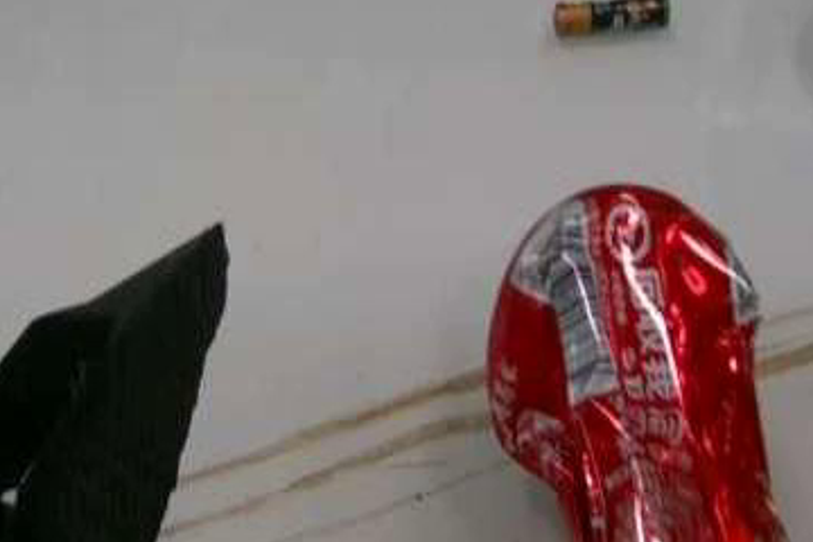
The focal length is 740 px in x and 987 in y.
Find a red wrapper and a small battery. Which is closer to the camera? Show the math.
Red wrapper: pixel (624, 391), depth: about 13.5 cm
Small battery: pixel (637, 12), depth: about 27.6 cm
Depths: 13.5 < 27.6
Answer: red wrapper
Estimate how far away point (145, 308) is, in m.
0.09
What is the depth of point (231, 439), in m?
0.19
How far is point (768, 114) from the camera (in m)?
0.25
